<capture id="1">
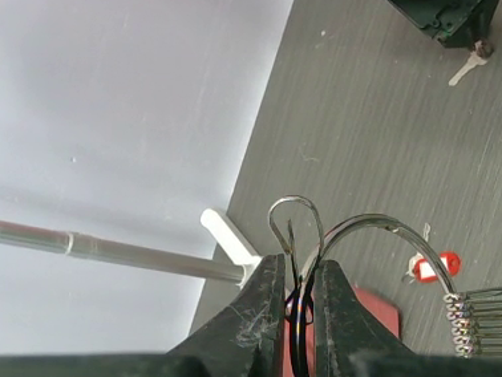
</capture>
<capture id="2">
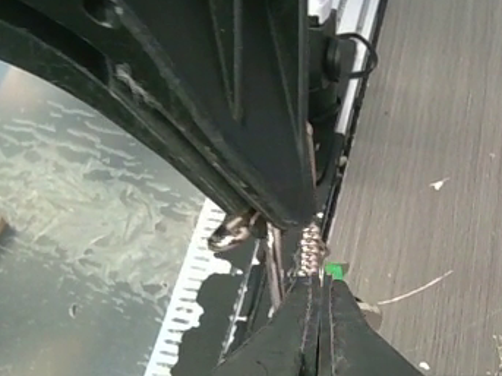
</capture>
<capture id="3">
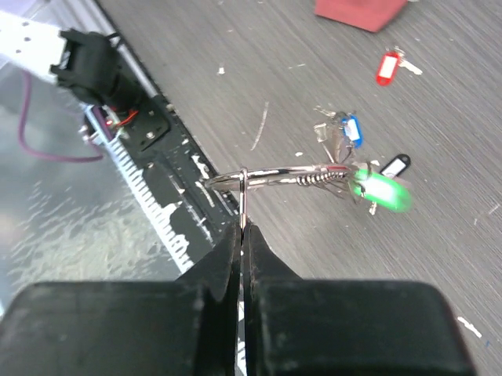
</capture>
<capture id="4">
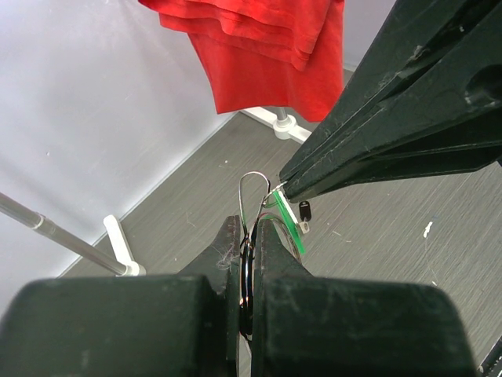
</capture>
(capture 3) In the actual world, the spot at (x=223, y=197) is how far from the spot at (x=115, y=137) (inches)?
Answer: approx 9.0 inches
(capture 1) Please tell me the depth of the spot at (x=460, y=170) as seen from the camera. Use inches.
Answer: I'd say 18.1 inches.
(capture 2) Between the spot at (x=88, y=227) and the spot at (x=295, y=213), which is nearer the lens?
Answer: That would be the spot at (x=295, y=213).
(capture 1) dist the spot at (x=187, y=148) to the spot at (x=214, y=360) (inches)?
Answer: It's about 28.7 inches.
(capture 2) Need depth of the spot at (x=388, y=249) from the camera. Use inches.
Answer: Looks like 22.0 inches.
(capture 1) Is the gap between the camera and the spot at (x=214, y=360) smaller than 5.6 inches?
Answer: yes
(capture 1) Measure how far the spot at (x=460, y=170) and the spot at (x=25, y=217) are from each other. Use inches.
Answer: Approximately 21.9 inches.
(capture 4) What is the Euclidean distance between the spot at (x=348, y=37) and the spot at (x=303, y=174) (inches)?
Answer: Looks like 31.7 inches.
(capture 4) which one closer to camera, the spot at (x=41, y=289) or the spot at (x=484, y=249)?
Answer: The spot at (x=41, y=289), by the look of it.
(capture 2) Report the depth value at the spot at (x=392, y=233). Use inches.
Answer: 22.3 inches or so.
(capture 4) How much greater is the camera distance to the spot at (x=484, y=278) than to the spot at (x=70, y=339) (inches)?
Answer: That's about 16.6 inches.
